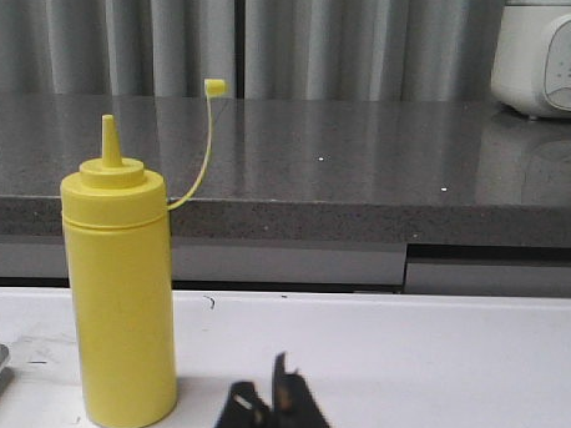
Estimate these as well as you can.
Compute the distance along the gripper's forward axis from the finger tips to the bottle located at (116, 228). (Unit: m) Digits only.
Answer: 0.24
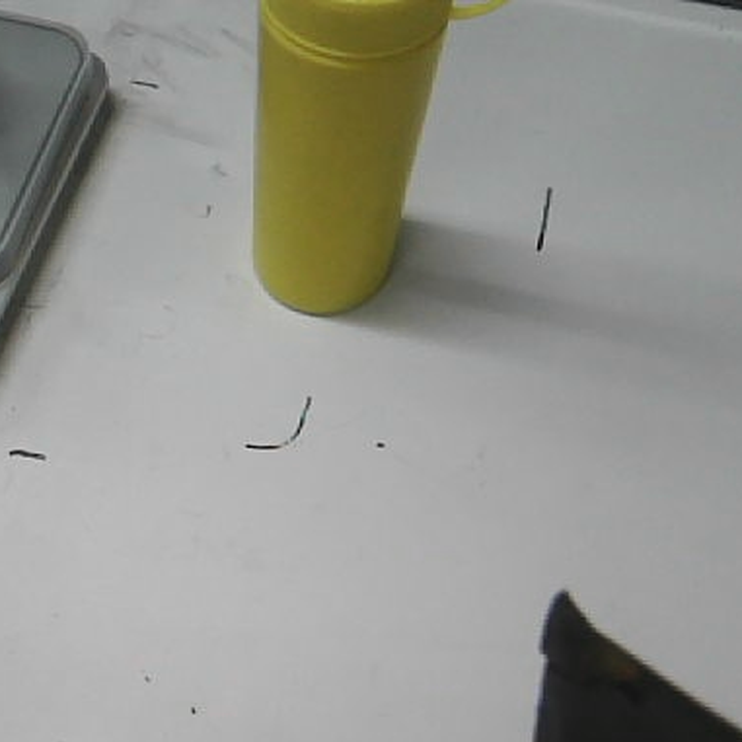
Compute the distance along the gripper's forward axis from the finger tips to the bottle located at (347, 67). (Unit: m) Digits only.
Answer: 0.23
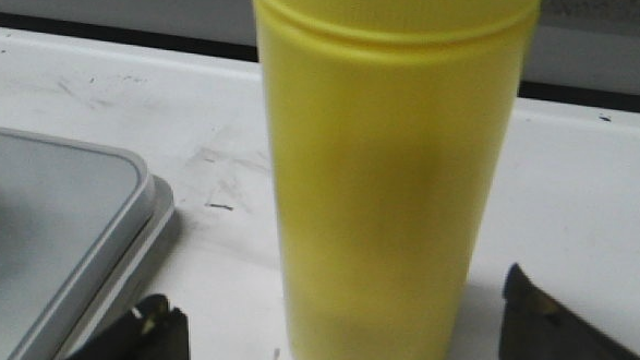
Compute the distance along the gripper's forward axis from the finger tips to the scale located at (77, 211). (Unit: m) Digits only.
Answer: 0.10
